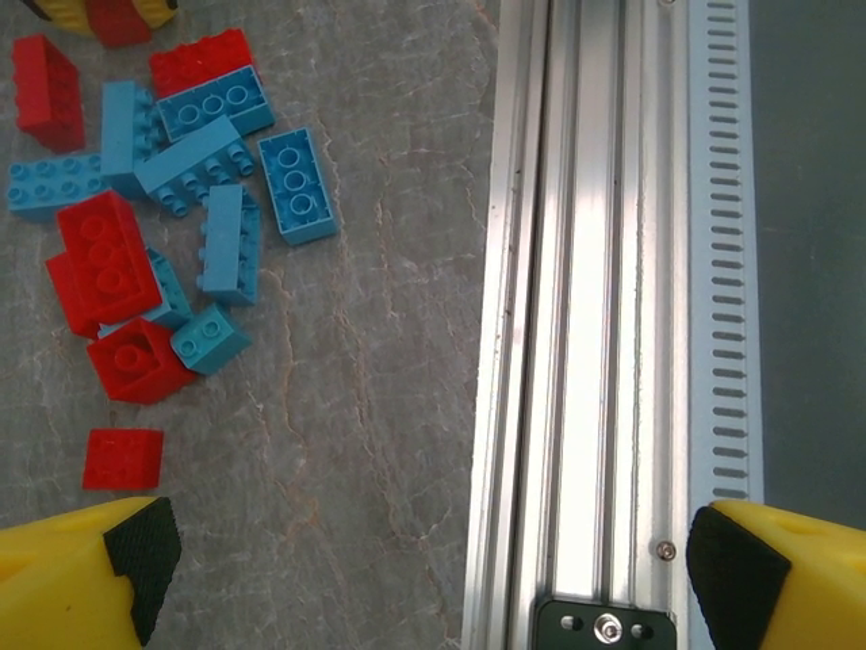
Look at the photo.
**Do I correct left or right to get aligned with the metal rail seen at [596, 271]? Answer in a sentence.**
Measured against the claw, the metal rail seen at [596, 271] lies right.

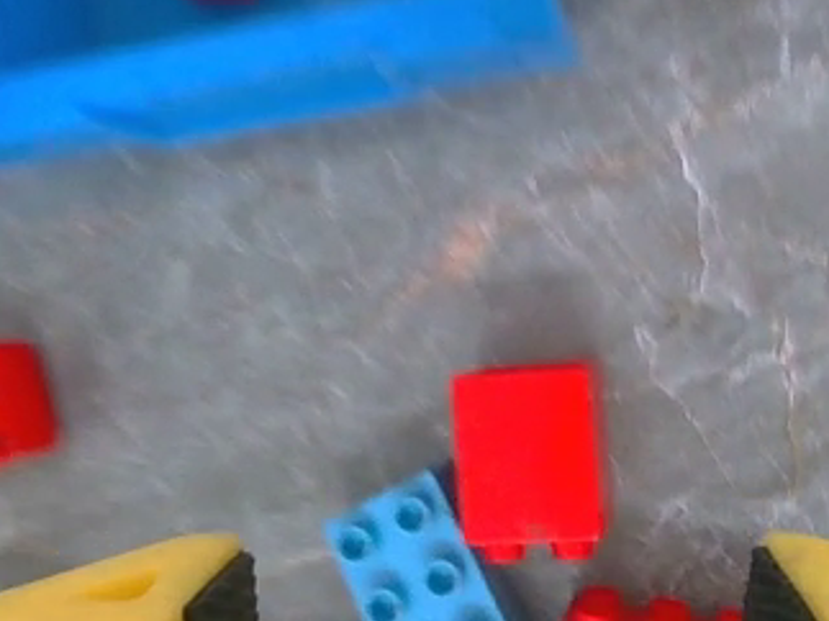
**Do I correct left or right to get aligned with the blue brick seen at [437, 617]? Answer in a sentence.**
Measured against the claw, the blue brick seen at [437, 617] lies left.

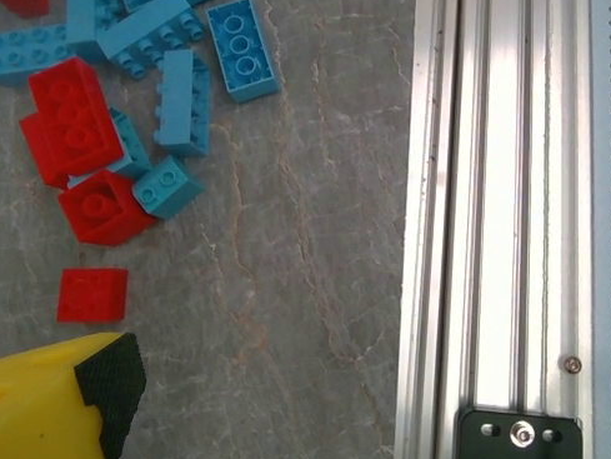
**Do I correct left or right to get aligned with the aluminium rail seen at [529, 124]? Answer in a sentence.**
Measured against the claw, the aluminium rail seen at [529, 124] lies right.

